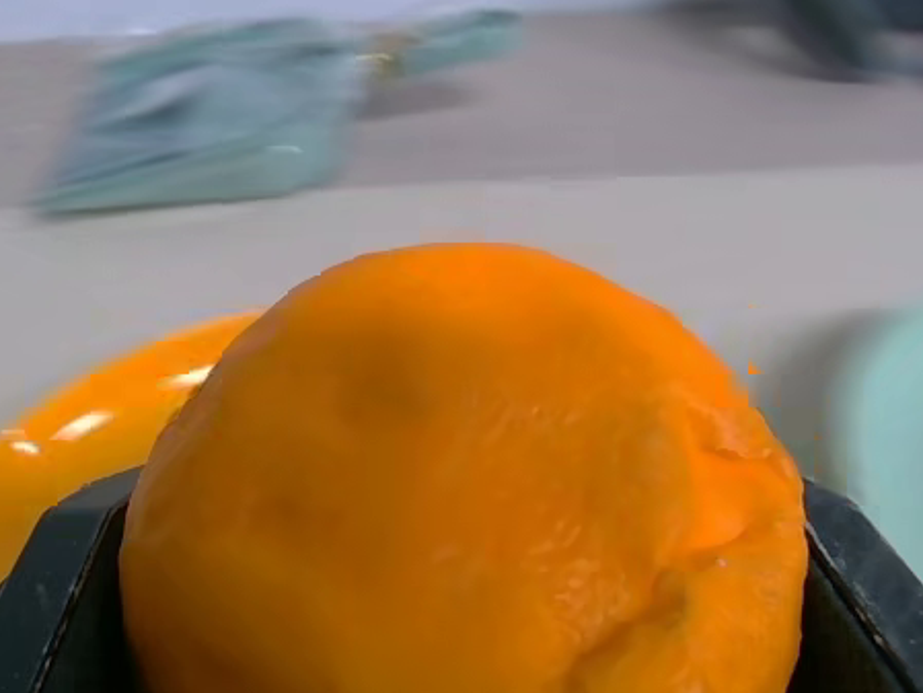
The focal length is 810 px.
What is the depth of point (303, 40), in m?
0.354
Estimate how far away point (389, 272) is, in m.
0.074
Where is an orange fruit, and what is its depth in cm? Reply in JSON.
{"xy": [467, 572], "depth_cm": 5.8}
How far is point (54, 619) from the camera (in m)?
0.063
